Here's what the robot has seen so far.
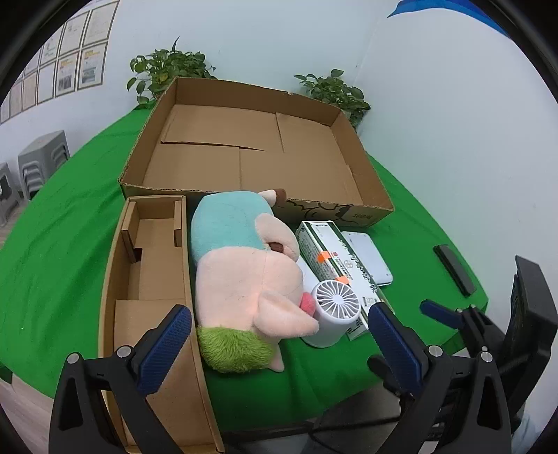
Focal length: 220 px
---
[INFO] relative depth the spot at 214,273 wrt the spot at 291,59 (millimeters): -891
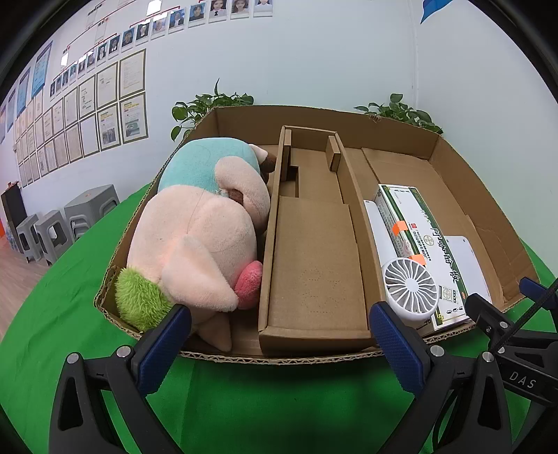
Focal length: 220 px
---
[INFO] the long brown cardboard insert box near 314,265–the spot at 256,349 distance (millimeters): 83
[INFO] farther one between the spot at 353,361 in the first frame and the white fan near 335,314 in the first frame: spot at 353,361 in the first frame
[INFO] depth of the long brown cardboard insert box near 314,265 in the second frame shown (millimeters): 163
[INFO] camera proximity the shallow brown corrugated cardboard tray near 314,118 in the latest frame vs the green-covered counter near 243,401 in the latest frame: green-covered counter
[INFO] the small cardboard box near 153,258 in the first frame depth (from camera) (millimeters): 215
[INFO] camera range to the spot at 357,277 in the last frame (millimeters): 159
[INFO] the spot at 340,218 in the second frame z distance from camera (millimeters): 199
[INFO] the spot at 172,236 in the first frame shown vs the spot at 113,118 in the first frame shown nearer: spot at 172,236 in the first frame shown
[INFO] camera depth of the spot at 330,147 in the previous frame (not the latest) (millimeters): 542
